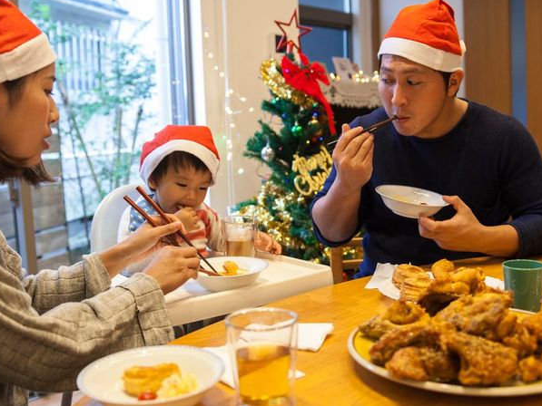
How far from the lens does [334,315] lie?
1268 mm

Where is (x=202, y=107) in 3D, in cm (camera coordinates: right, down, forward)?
(-41, -58, 367)

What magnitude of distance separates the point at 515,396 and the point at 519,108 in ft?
14.4

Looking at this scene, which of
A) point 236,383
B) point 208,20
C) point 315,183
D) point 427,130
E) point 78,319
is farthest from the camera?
point 208,20

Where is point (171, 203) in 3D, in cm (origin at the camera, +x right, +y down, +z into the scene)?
(-35, 0, 213)

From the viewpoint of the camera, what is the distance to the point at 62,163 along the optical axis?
325 centimetres

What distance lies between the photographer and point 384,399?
869mm

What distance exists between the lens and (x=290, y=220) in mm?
3204

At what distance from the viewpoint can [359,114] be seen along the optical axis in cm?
369

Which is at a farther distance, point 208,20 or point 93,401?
point 208,20

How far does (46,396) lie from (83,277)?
1873mm

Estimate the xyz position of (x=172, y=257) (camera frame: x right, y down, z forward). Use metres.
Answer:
(-0.22, 0.12, 1.37)

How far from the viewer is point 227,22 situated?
3663 mm

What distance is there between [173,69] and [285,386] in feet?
10.4

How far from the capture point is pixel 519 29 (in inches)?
186

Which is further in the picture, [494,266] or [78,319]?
[494,266]

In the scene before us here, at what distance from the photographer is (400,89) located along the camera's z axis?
183cm

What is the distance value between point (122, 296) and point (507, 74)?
14.5 ft

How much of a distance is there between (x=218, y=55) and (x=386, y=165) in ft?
6.48

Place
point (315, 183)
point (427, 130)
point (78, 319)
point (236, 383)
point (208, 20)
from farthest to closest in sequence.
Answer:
point (208, 20), point (315, 183), point (427, 130), point (78, 319), point (236, 383)

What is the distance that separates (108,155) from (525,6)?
10.9 ft

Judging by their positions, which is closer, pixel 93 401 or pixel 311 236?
pixel 93 401

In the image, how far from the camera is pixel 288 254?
3236mm
